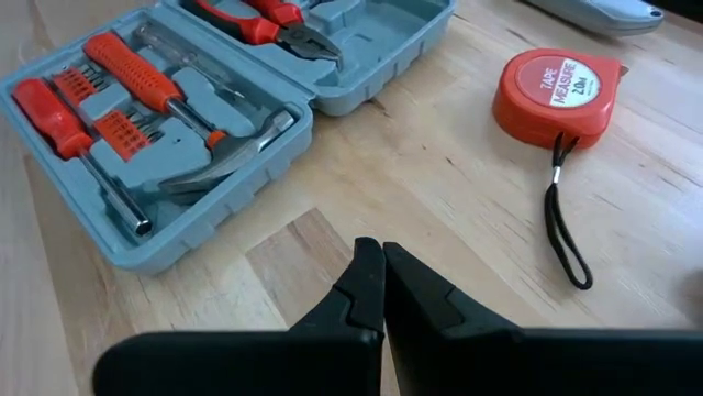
1. What's the extra depth of the surface at x=98, y=19 beyond the hammer seen at x=225, y=149?
1) 3.7 cm
2) 1.9 cm
3) 13.9 cm
4) 7.2 cm
3)
2. How far does the surface at x=71, y=176 lie from the point of view of this shot?
1) 10.8 cm
2) 18.6 cm
3) 6.3 cm
4) 32.1 cm
2)
3. What is the distance between the camera and the surface at x=48, y=97?
1) 11.8 cm
2) 39.6 cm
3) 21.6 cm
3)
